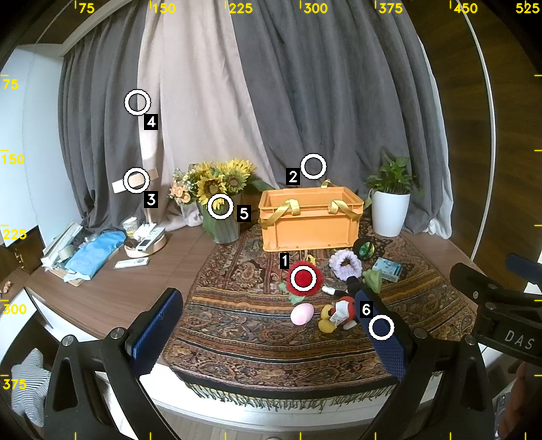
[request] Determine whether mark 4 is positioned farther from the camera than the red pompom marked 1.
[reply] Yes
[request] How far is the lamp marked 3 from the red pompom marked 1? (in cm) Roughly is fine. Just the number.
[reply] 58
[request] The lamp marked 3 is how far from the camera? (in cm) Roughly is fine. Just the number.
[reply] 56
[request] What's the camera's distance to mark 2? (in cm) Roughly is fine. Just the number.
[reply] 73
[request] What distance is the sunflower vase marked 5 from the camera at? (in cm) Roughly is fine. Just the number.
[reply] 56
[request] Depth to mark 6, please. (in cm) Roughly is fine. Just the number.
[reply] 8
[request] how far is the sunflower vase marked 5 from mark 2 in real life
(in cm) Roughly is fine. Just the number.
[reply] 38
